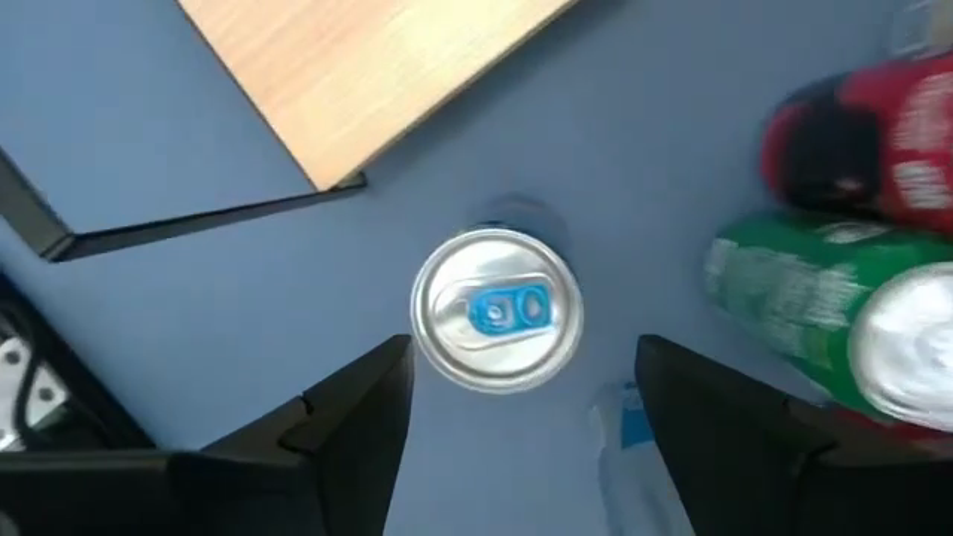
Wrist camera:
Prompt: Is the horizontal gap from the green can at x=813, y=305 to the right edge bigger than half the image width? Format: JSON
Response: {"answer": "no"}

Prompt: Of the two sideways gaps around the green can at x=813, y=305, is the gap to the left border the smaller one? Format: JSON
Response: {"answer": "no"}

